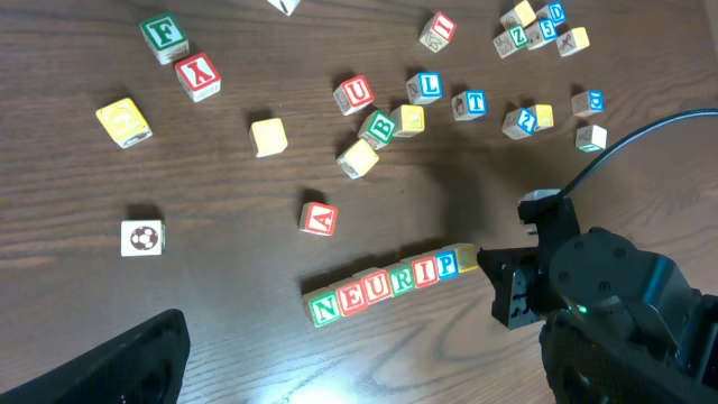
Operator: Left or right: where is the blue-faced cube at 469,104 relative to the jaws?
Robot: right
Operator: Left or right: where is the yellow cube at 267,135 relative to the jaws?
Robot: left
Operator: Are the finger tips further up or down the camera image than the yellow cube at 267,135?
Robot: down
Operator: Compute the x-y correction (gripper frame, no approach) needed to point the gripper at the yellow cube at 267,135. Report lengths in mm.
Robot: left: 94 mm, down: 27 mm
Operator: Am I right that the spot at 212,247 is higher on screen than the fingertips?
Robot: yes
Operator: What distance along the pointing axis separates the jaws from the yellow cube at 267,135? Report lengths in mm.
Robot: about 284 mm
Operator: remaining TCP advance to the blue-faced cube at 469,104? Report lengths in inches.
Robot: about 15.6 in
